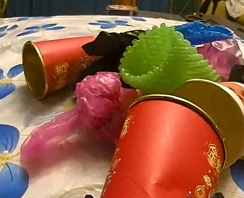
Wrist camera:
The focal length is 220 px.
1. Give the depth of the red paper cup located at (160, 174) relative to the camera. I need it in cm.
9.5 centimeters
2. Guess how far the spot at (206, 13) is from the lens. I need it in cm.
246.5 centimeters
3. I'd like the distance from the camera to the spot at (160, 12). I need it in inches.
123.7 inches
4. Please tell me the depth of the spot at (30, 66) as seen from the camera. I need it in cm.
24.8 centimeters
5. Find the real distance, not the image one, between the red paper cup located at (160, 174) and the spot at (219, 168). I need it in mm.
46 millimeters
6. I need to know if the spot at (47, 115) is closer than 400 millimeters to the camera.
Yes
